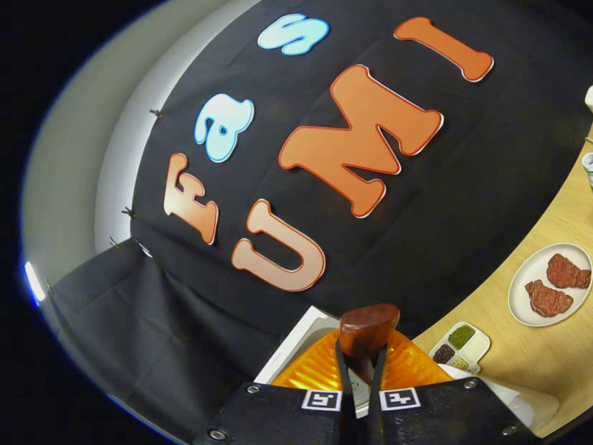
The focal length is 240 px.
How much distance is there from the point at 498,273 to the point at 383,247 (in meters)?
0.34

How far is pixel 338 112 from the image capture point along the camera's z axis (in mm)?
470

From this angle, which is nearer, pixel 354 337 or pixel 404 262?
pixel 354 337

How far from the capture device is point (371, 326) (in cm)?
9.4

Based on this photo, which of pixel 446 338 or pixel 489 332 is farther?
pixel 446 338

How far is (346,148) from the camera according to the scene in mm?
494

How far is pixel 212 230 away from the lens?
727 mm

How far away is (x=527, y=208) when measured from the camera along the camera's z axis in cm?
36.7

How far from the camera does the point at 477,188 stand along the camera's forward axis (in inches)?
16.23

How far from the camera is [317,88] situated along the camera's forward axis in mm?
465

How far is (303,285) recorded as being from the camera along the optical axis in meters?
0.68

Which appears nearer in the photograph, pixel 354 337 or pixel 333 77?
pixel 354 337

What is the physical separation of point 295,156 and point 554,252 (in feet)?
2.16

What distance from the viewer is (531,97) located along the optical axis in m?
0.25

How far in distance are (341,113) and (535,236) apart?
1.995 feet

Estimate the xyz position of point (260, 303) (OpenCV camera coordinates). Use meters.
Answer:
(-0.141, 0.317, 0.767)

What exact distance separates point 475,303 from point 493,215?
278 millimetres

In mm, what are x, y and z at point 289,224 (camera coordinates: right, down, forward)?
(-20, 5, 616)

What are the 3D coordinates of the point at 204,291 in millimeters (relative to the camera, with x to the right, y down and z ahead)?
(-376, 292, 819)

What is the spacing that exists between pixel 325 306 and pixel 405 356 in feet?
2.13

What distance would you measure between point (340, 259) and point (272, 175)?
310mm

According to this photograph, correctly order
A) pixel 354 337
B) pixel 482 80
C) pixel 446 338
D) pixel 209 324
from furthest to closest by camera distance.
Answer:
1. pixel 209 324
2. pixel 446 338
3. pixel 482 80
4. pixel 354 337

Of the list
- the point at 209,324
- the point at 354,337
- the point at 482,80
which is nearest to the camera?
the point at 354,337
